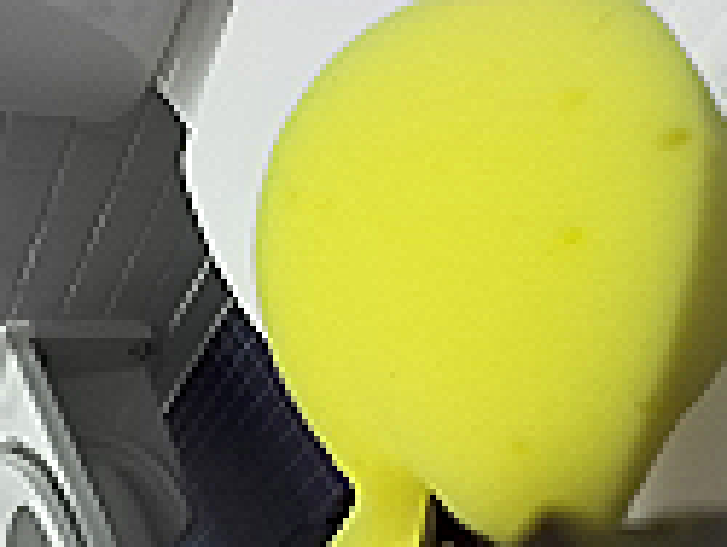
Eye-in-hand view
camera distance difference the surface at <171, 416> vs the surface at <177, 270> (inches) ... 13.0
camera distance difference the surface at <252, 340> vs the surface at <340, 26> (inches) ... 31.8
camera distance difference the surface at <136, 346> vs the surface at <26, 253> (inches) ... 10.3
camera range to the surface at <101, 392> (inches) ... 42.3
